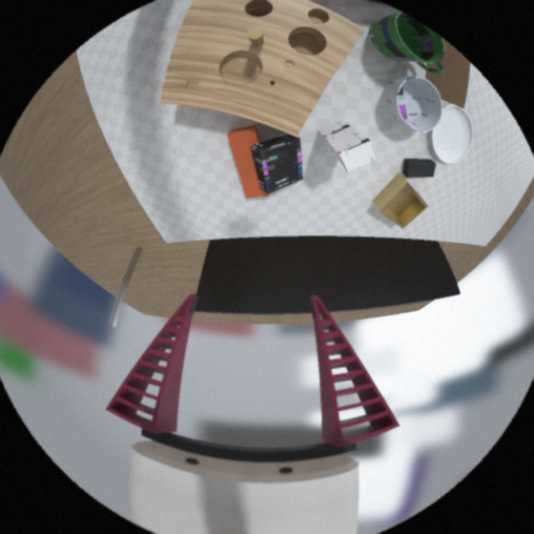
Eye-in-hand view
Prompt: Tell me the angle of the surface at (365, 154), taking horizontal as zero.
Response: 0 deg

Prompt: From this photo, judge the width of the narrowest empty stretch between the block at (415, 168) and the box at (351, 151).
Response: 13.7 cm

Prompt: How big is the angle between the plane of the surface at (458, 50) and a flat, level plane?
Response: 57 deg

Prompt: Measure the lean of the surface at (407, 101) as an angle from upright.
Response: 90 deg

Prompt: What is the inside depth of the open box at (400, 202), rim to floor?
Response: 3.2 cm

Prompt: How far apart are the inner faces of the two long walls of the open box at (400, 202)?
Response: 7.8 cm

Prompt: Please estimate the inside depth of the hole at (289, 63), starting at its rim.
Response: 0.5 cm

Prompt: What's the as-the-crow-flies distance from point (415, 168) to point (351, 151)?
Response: 21.9 cm

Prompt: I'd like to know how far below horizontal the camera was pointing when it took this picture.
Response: 33 deg

